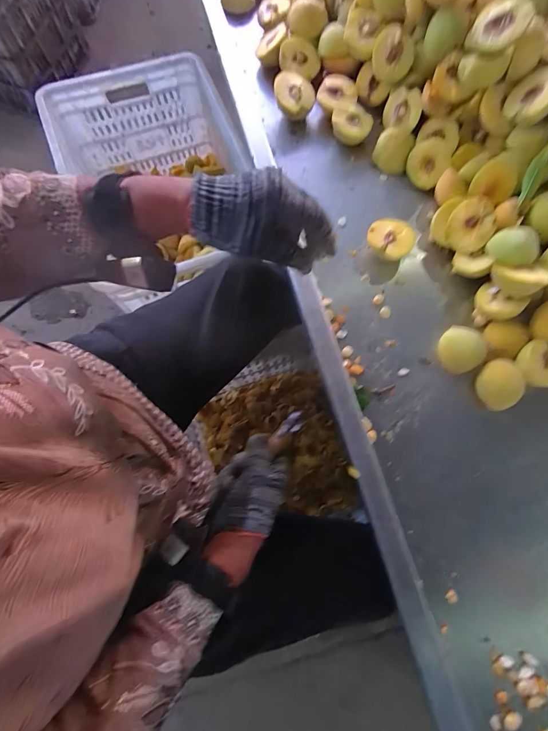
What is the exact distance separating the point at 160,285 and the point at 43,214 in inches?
4.07

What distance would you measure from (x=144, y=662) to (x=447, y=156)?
0.72 metres

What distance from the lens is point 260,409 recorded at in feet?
2.38

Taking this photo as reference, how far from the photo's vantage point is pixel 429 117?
51.0 cm

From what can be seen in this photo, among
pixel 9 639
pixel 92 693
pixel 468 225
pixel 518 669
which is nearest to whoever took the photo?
pixel 9 639

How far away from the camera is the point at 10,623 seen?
0.18 metres

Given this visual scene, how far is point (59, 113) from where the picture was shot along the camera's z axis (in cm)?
85.3

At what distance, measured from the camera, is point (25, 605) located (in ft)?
0.62

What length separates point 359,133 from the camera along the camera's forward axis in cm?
52.6

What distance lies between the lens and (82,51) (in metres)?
1.25

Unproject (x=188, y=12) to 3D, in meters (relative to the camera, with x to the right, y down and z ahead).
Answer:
(-0.296, -1.293, 1.341)

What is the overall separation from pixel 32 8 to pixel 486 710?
5.602ft

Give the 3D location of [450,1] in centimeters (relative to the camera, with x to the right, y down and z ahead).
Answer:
(24.5, -49.2, 45.8)

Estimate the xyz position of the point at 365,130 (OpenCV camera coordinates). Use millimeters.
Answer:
(148, -361, 524)

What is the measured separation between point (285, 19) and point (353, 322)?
21.17 inches

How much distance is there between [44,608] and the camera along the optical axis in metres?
0.20

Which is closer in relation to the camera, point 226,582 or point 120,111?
point 226,582

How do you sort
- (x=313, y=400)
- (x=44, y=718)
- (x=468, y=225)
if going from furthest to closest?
(x=313, y=400)
(x=468, y=225)
(x=44, y=718)

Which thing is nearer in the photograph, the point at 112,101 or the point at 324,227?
the point at 324,227

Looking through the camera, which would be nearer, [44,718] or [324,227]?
[44,718]

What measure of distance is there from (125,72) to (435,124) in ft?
2.32

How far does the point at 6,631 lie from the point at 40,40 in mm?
1438

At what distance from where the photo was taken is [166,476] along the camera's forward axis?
0.38 metres
